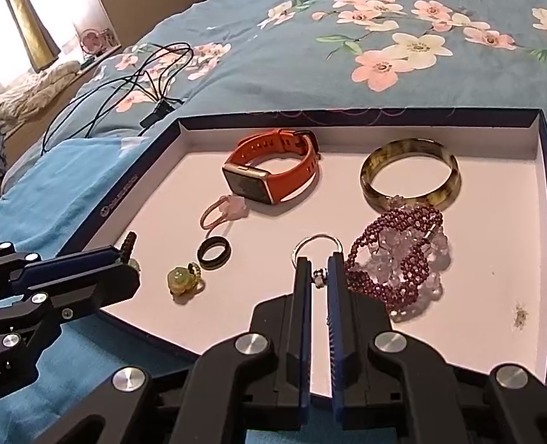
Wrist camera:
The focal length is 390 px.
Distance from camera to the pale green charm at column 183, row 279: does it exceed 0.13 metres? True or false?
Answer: True.
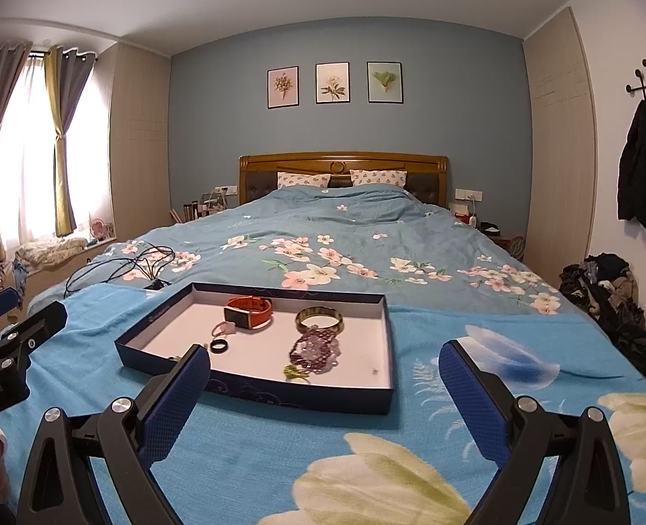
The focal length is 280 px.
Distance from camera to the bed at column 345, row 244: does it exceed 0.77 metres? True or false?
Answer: True.
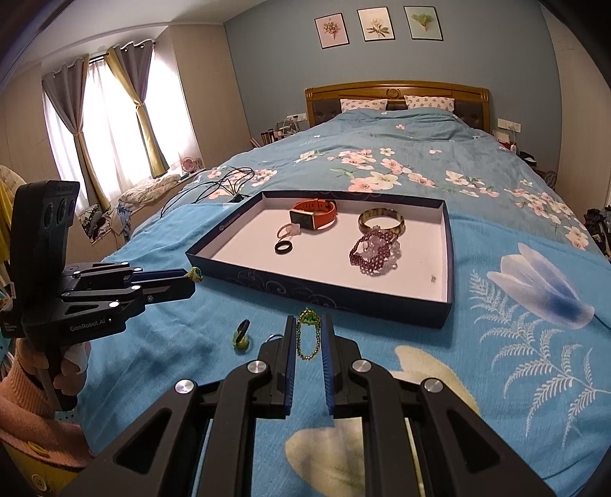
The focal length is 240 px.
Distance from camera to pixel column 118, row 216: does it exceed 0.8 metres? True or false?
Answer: True.
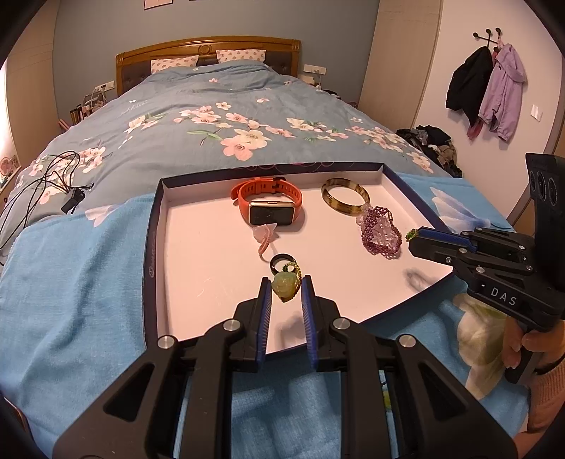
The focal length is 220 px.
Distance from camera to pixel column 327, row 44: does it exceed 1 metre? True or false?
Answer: True.
